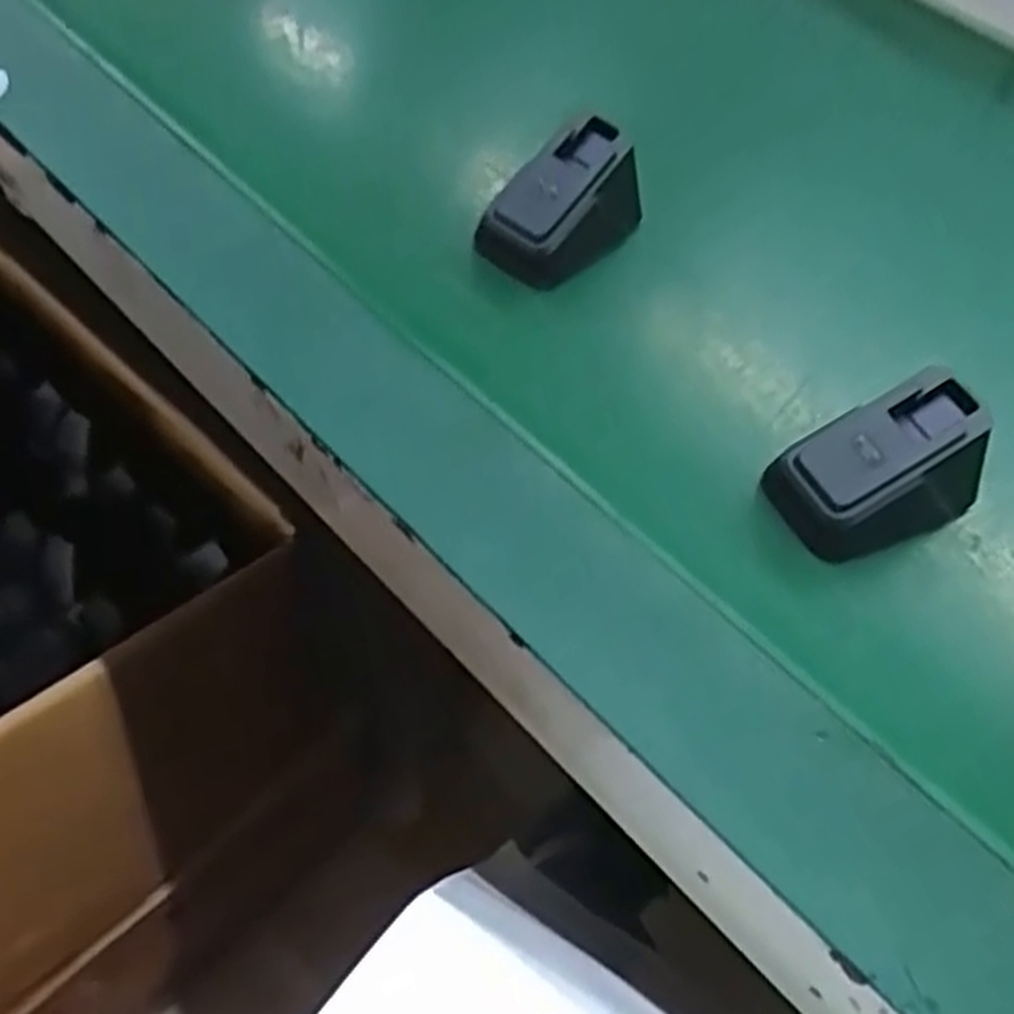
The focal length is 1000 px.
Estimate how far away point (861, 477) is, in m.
0.312
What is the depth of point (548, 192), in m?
0.381
